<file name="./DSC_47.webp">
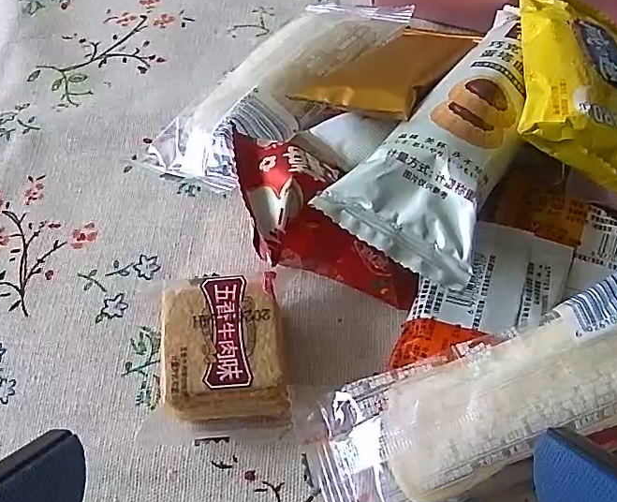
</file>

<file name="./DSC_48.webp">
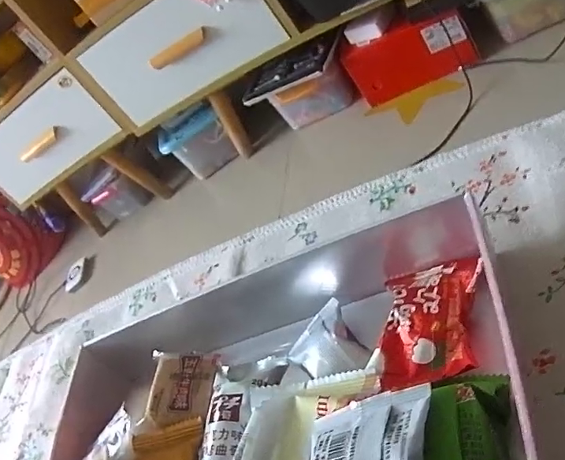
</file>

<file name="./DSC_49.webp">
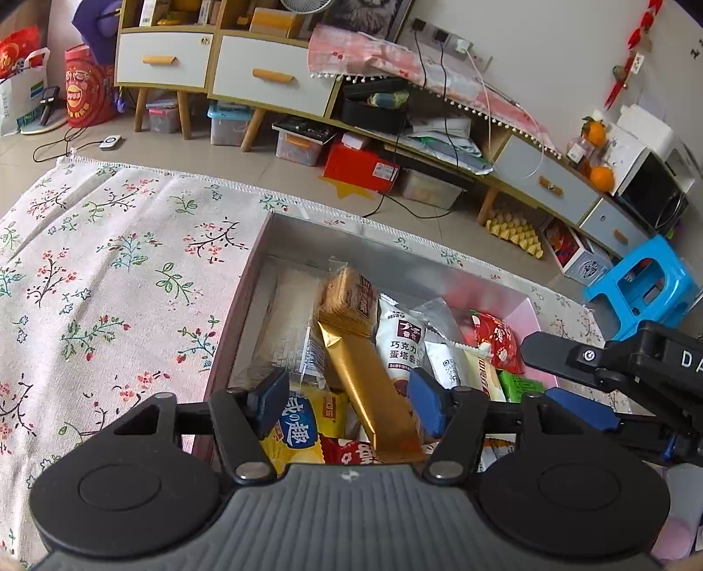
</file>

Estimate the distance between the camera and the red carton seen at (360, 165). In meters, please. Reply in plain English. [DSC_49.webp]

In camera coordinates, the red carton seen at (360, 165) has a depth of 0.813 metres.

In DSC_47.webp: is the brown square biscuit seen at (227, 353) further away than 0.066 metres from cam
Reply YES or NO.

YES

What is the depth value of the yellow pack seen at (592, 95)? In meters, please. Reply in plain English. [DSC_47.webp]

Looking through the camera, the yellow pack seen at (592, 95) is about 0.167 metres away.

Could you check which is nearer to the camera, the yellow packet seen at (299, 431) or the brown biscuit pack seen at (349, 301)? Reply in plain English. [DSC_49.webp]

When the yellow packet seen at (299, 431) and the brown biscuit pack seen at (349, 301) are compared by distance to the camera, the closer is the yellow packet.

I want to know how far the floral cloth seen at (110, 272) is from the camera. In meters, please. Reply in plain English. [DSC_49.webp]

Looking through the camera, the floral cloth seen at (110, 272) is about 0.166 metres away.

